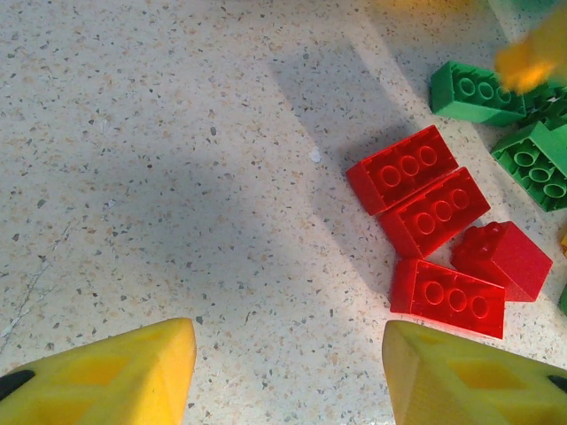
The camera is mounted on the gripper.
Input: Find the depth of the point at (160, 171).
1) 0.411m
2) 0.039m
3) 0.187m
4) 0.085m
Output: 3)
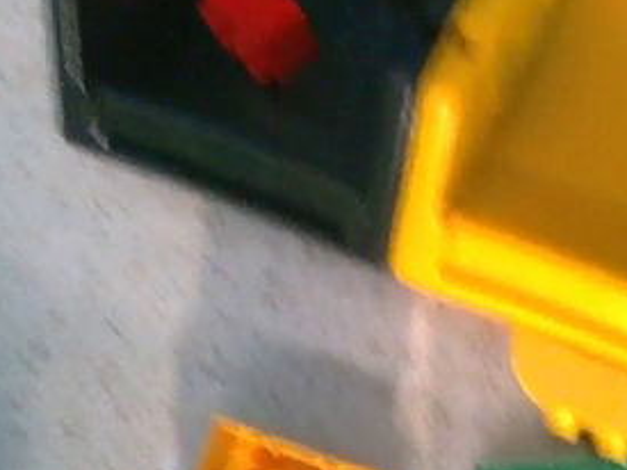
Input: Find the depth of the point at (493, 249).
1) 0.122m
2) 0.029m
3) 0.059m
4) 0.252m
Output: 4)
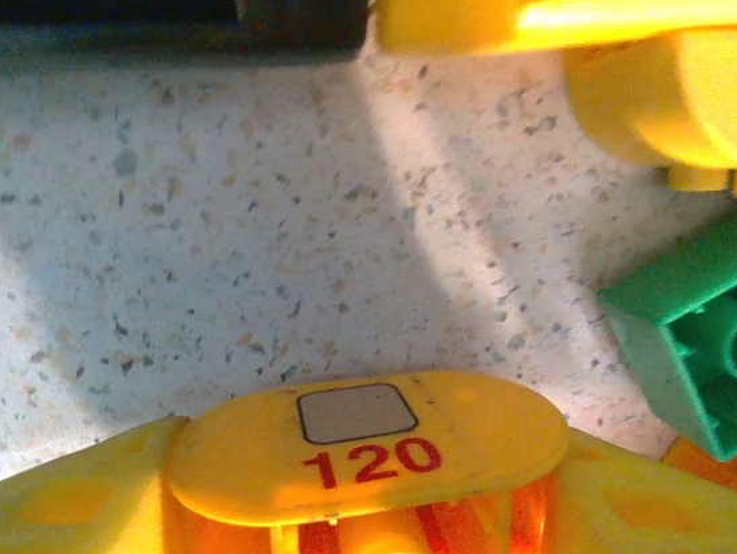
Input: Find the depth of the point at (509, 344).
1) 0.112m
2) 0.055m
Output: 1)
